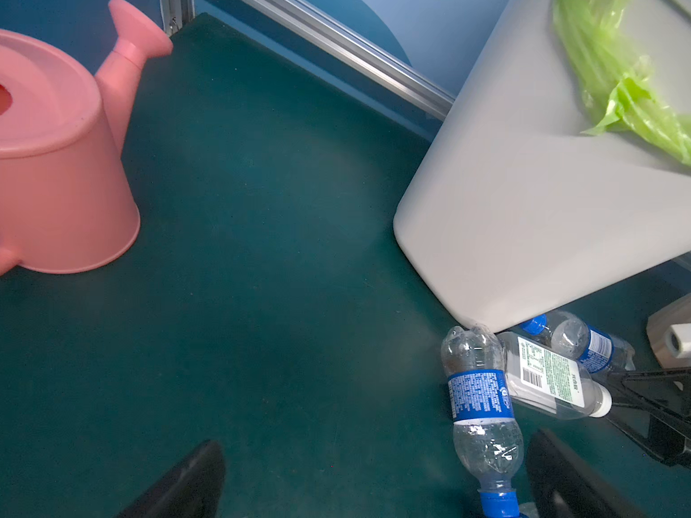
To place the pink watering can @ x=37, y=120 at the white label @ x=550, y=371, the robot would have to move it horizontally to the right in the image.
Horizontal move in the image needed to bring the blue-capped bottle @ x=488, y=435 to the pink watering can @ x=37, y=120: left.
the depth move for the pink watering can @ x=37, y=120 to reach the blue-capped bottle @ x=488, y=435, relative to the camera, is farther
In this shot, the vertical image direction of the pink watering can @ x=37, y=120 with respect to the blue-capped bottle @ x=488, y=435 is up.
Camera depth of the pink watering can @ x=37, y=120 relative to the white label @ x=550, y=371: closer.
